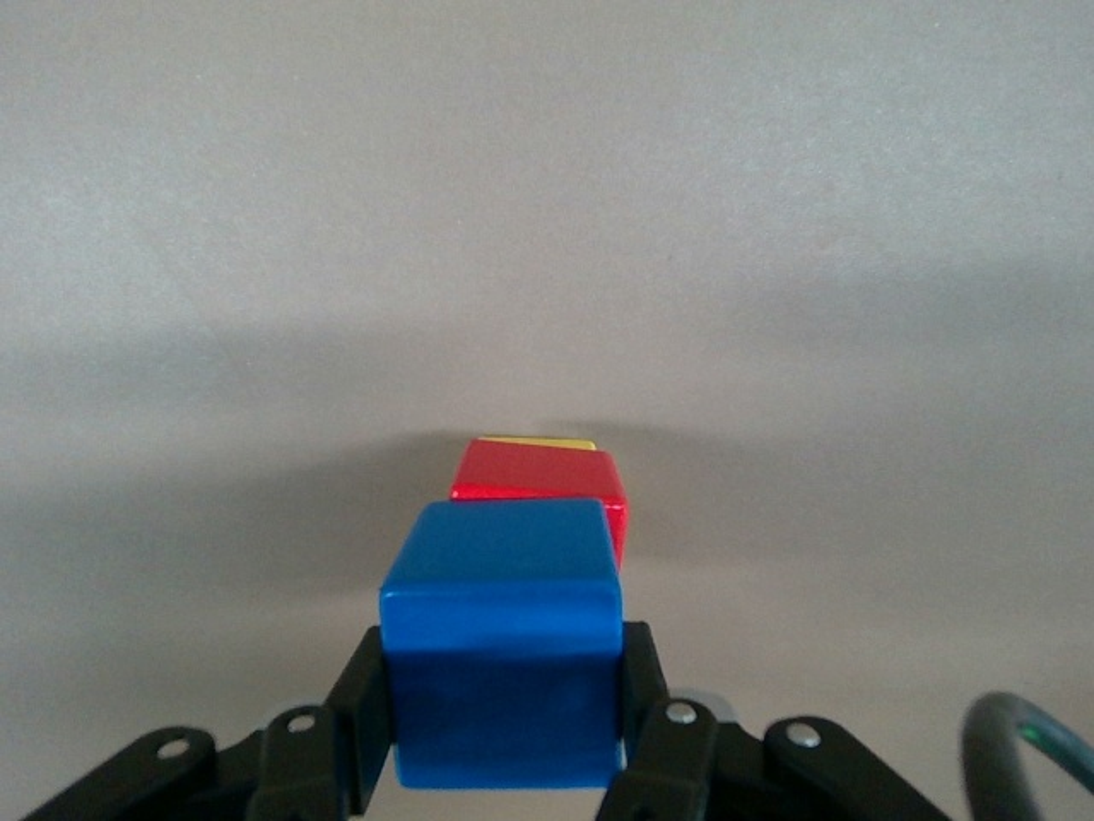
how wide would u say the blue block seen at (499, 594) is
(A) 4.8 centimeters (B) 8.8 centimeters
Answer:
(A)
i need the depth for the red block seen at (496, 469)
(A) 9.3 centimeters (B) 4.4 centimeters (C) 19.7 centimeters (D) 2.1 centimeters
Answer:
(C)
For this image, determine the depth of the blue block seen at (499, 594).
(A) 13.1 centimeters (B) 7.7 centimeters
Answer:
(A)
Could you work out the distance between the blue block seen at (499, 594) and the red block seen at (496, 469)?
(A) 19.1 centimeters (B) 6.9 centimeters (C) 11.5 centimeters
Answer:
(B)
